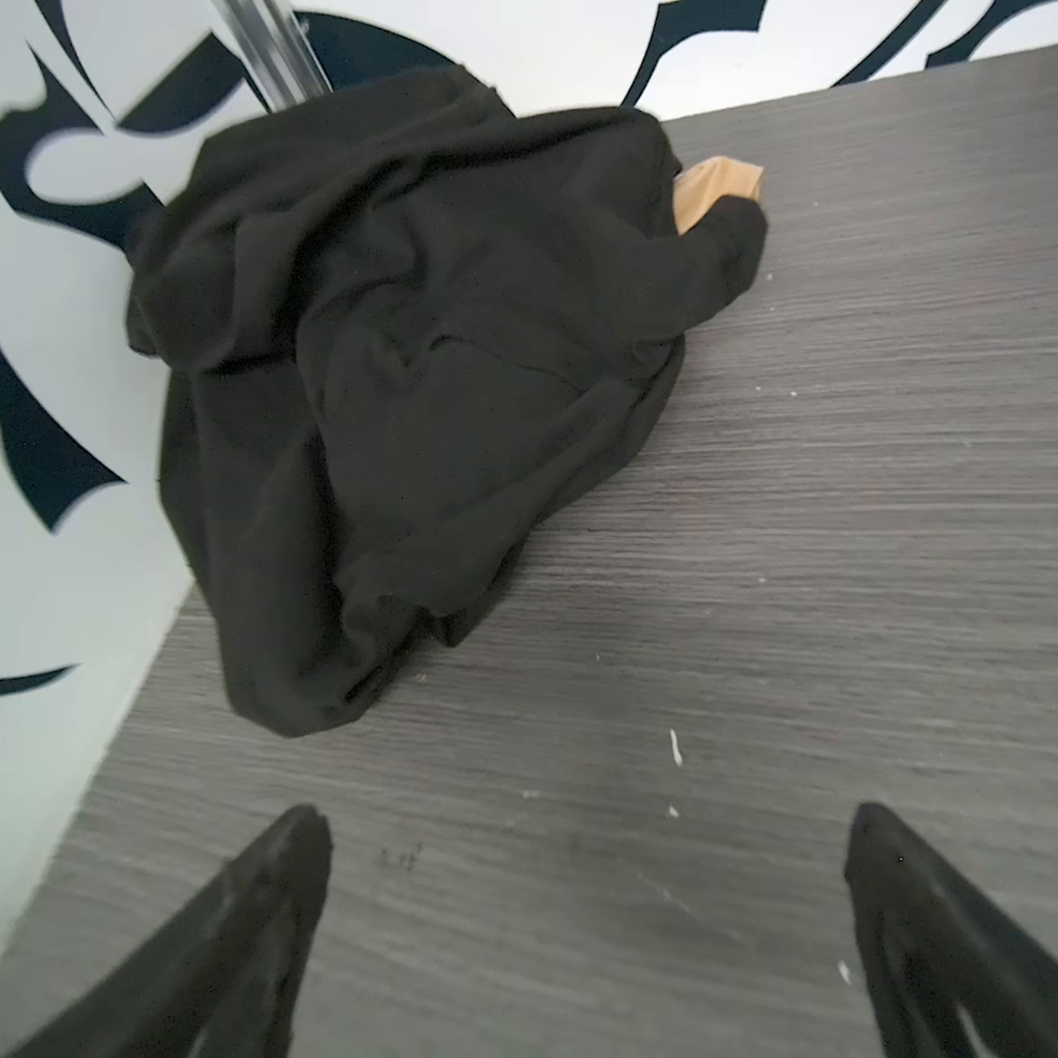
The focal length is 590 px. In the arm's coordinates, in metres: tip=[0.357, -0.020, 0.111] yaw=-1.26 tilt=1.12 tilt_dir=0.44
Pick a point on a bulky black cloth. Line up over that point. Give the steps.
Bulky black cloth: pixel (420, 292)
Going straight down, the gripper lands at: (661, 906)
Error right in the image ≈ -0.072 m
Error up in the image ≈ 0.201 m
Image right, in the arm's axes = (cos(yaw), sin(yaw)) = (cos(-1.26), sin(-1.26)) = (0.306, -0.952)
Image up, in the arm's axes = (-sin(yaw), cos(yaw)) = (0.952, 0.306)
Move = error right × image right + error up × image up = -0.072 × (0.306, -0.952) + 0.201 × (0.952, 0.306) = (0.169, 0.130) m
Target = tip + move = (0.357, -0.020) + (0.169, 0.130) = (0.526, 0.110) m
Length of the move = √(0.169² + 0.130²) = 0.213 m
Lined up already (within 0.02 m)? 0.213 ≥ 0.02, so no
